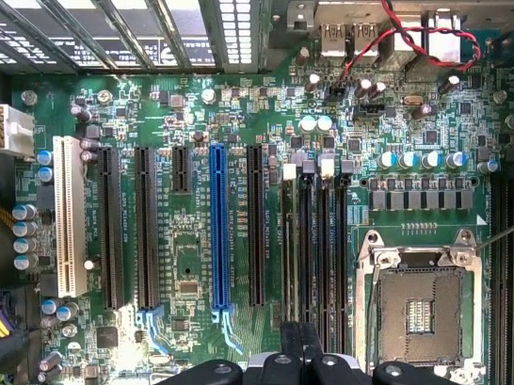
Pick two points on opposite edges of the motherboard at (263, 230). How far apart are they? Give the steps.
True span ≈ 27.1 cm
Opposite edges: (21, 247), (492, 214)
Span in pixels = √((492 − 21)² + (247 − 214)²) = 472 px
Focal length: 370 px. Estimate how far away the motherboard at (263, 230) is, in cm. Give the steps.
Depth = focal length × true span ÷ span in pixels = 370 × 27.1 ÷ 472 = 21.2 cm
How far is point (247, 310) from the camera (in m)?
0.217
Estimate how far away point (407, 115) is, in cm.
21.6
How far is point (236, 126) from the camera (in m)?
0.213
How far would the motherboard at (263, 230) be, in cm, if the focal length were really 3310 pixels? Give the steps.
Depth = focal length × true span ÷ span in pixels = 3310 × 27.1 ÷ 472 = 190.0 cm
